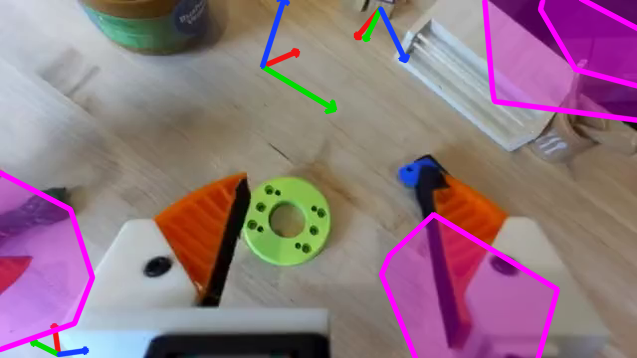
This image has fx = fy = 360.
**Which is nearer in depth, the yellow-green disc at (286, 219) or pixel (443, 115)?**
yellow-green disc at (286, 219)

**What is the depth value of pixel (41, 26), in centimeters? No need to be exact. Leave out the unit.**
43

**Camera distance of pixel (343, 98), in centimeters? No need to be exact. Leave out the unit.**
45

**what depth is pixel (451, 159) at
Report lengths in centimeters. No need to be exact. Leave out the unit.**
44

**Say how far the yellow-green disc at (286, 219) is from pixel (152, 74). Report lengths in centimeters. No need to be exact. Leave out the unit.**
24

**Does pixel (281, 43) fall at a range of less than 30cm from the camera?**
no

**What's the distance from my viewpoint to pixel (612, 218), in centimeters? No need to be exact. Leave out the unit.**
44

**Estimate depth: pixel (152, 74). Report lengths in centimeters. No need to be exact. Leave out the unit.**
43

